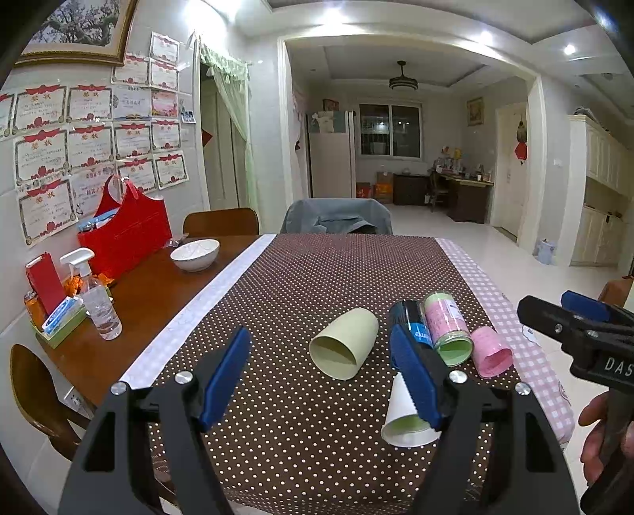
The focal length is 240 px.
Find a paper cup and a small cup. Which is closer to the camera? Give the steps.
Paper cup: at (340, 360), depth ≈ 35.8 cm
Small cup: at (491, 353), depth ≈ 27.4 cm
Depths: 27.4 < 35.8
Closer: small cup
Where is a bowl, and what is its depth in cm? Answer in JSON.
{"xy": [201, 260], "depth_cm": 66.4}
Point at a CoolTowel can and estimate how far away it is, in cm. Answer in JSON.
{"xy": [452, 340], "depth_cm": 30.7}
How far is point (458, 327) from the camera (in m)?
0.316
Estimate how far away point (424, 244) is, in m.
0.794
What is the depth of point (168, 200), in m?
1.186
